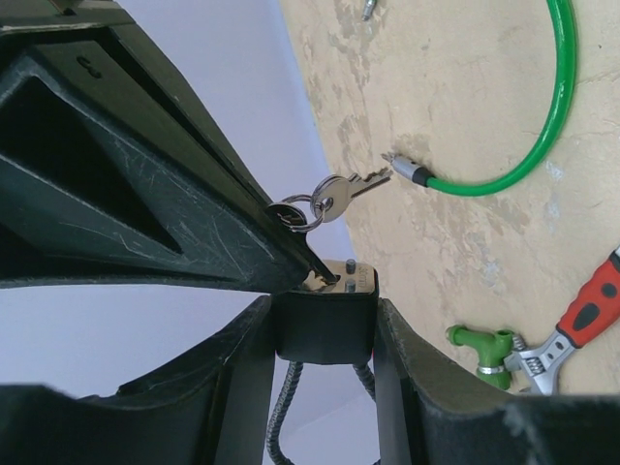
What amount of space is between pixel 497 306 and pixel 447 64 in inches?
10.82

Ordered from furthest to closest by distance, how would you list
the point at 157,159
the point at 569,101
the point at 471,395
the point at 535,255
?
the point at 535,255 → the point at 569,101 → the point at 157,159 → the point at 471,395

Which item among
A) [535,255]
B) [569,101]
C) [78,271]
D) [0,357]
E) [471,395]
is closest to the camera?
[471,395]

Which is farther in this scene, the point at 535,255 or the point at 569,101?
the point at 535,255

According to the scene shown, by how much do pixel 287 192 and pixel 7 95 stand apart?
0.69m

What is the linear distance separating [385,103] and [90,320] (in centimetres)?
54.5

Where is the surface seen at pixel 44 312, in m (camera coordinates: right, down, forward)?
(-0.388, 0.117, 0.642)

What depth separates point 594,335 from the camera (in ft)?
1.12

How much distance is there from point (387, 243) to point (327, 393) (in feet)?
1.16

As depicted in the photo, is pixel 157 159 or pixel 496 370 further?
pixel 496 370

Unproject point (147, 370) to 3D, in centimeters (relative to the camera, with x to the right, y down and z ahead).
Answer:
(-26.2, 22.5, 69.9)

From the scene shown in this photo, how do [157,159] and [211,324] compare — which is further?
[211,324]

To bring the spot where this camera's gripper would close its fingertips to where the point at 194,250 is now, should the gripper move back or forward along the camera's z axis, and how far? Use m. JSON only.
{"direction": "back", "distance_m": 0.033}

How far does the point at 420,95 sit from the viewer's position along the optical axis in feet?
1.54

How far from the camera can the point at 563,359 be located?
0.39 metres

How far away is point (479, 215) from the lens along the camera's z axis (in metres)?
0.45

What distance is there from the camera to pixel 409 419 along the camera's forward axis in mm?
62

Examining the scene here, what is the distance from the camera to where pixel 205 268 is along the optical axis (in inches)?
4.64

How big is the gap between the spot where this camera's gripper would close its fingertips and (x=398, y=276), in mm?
527

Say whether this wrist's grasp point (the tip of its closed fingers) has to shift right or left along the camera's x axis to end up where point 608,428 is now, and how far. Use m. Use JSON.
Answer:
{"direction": "right", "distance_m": 0.017}

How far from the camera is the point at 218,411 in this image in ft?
0.24

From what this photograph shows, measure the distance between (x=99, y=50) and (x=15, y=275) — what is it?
61mm

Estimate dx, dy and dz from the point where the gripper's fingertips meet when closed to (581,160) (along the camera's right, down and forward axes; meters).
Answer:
(0.215, -0.084, 0.169)

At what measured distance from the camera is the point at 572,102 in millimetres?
309

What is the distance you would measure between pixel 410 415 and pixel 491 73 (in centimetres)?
38.5

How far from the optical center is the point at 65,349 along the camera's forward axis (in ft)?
2.15

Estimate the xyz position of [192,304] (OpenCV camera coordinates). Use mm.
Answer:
(-197, 122, 724)
